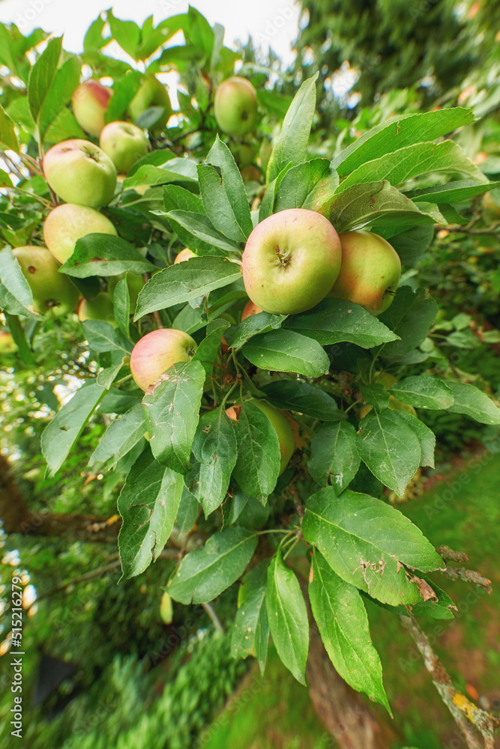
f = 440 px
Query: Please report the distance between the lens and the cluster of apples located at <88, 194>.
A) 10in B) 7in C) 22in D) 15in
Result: D
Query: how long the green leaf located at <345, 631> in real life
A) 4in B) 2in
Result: A
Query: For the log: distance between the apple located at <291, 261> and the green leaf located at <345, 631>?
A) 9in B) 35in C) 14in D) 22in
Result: A
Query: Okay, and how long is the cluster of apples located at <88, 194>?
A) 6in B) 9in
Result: B
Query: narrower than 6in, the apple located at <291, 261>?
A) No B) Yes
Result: B
